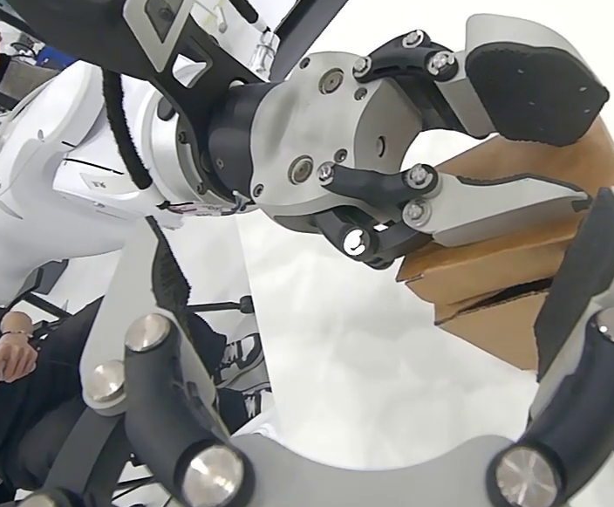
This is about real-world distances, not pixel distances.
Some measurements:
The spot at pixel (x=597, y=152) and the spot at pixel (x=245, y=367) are 112.9 centimetres apart.
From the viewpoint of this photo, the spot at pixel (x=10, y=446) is 100.6 centimetres away.
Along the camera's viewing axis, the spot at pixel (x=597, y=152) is 13.5 centimetres out.
